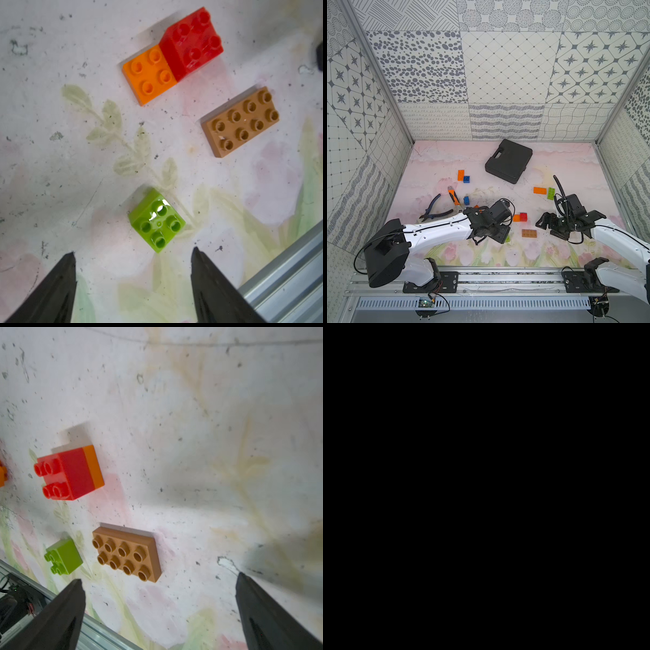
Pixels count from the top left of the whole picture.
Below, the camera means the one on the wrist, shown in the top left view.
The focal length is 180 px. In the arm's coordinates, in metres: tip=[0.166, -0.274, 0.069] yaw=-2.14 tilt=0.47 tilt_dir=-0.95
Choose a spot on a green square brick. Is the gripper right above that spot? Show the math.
Green square brick: pixel (156, 220)
Going straight down, the gripper lands at: (121, 221)
Gap right in the image ≈ 0.025 m
Gap up in the image ≈ 0.006 m
Image right, in the arm's axes = (cos(yaw), sin(yaw)) = (cos(-2.14), sin(-2.14)) = (-0.539, -0.842)
Image up, in the arm's axes = (-sin(yaw), cos(yaw)) = (0.842, -0.539)
Move = gap right * image right + gap up * image up = 0.025 * (-0.539, -0.842) + 0.006 * (0.842, -0.539) = (-0.008, -0.024) m
Target = tip + move = (0.166, -0.274) + (-0.008, -0.024) = (0.158, -0.298) m
Distance to move = sqrt((-0.008)^2 + (-0.024)^2) = 0.025 m
Lined up (within 0.02 m)? 0.025 >= 0.02, so no
